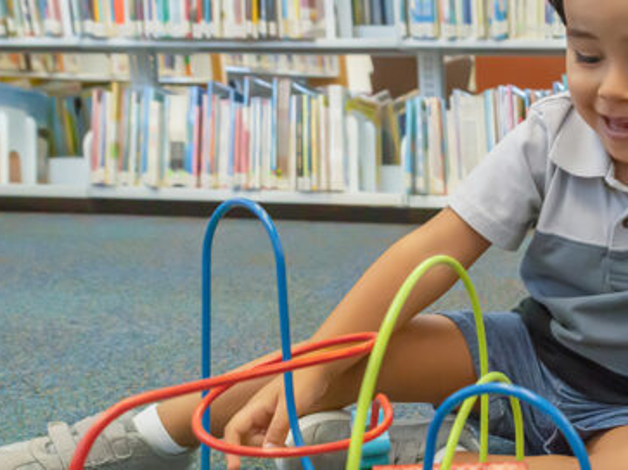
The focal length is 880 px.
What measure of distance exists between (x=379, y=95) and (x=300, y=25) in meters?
0.34

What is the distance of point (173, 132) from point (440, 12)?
31.2 inches

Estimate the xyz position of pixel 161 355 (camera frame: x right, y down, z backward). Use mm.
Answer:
(-198, 158, -1191)

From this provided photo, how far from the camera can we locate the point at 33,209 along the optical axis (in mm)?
2727

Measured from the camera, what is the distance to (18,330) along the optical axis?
134cm

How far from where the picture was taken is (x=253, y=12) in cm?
232

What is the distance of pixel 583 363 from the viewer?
0.73 m

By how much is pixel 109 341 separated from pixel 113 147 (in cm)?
133

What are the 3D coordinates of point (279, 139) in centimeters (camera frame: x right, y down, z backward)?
(-9, -26, -237)

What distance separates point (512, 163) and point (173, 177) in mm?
1837

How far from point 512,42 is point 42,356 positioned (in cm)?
143

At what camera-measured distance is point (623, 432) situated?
0.66m

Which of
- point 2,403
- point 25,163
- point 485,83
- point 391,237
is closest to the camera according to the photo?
point 2,403

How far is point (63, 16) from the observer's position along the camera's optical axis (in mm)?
2471

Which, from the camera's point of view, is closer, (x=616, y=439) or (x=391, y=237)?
(x=616, y=439)

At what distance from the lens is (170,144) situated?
2469mm

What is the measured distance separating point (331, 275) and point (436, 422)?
4.14 ft

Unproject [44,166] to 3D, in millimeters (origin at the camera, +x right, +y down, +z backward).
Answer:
(-781, -200, -2679)

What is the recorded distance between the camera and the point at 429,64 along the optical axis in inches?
90.9

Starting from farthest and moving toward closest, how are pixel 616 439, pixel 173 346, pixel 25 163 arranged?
pixel 25 163, pixel 173 346, pixel 616 439

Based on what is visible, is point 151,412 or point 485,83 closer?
point 151,412

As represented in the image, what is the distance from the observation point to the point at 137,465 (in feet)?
2.44

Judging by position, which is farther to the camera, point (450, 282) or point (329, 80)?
point (329, 80)
